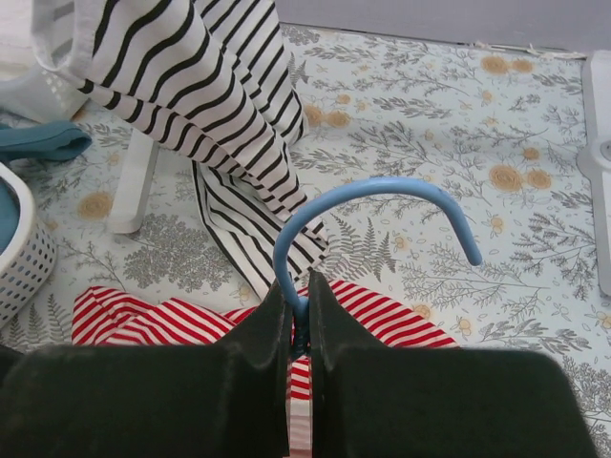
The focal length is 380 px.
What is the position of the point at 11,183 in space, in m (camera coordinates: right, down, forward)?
(-0.278, -0.047, 0.351)

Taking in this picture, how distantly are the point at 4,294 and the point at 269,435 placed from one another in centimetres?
39.4

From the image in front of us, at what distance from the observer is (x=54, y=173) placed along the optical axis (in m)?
0.465

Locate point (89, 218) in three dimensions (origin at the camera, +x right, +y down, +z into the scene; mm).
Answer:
(-253, -17, 435)

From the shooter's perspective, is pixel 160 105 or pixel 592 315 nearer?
pixel 160 105

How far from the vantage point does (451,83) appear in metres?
0.529

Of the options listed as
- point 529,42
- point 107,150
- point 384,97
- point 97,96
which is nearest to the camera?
point 97,96

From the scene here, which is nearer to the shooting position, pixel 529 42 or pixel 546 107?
pixel 546 107

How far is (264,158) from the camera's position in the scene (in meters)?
0.345

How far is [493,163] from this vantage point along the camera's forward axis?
0.466 m

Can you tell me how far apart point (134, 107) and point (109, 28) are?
55 millimetres

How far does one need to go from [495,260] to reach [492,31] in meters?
0.389

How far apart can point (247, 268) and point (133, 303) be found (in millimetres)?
113

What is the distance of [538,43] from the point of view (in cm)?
57.5

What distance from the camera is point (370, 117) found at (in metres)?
0.501

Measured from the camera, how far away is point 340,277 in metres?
0.401

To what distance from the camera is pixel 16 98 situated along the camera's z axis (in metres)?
0.422
